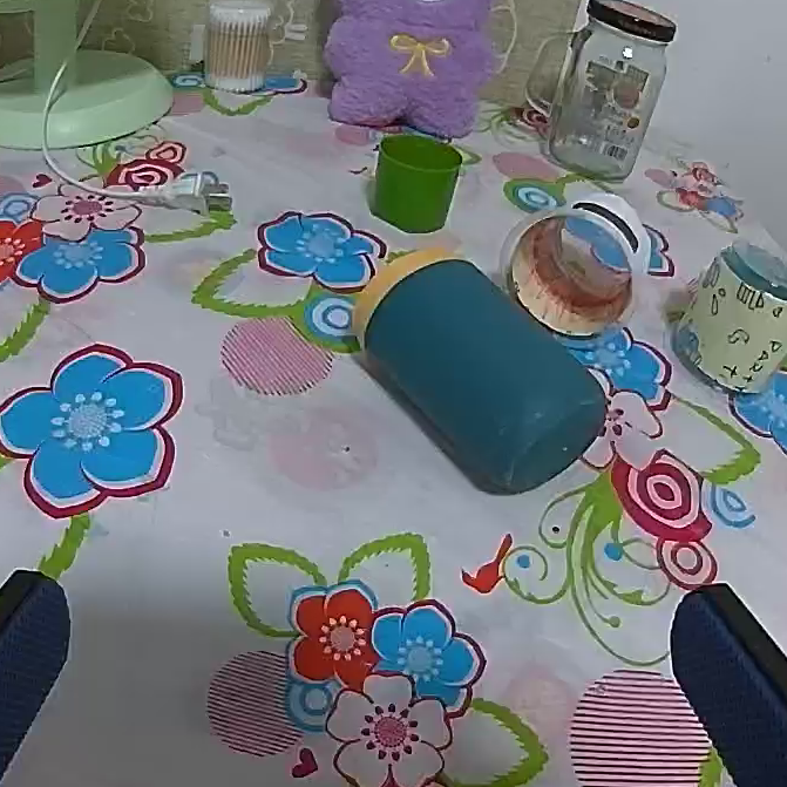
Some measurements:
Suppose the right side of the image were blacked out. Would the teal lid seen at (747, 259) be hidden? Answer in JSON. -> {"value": "yes"}
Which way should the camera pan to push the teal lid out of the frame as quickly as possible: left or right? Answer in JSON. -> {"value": "left"}
